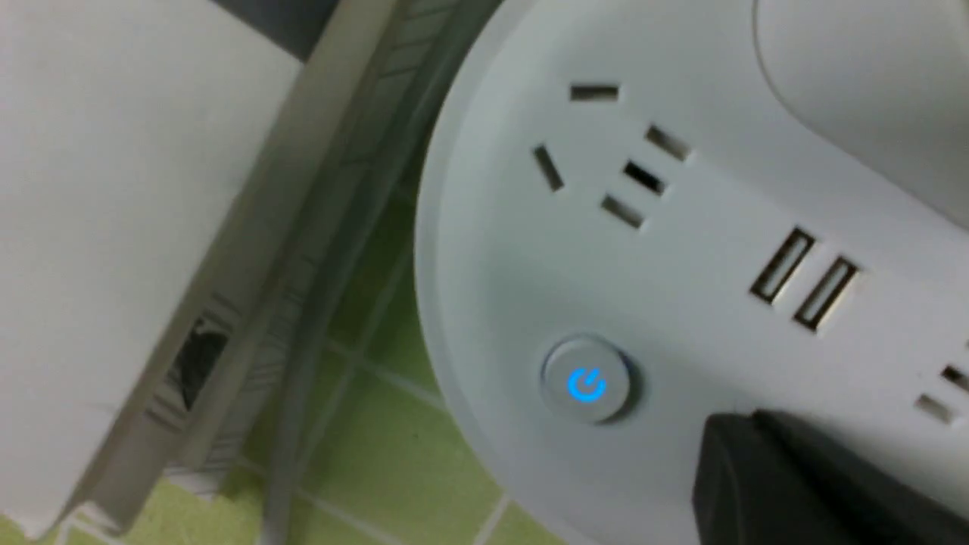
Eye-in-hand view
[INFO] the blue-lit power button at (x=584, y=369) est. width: 15 millimeters
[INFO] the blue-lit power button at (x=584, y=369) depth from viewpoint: 118 millimeters
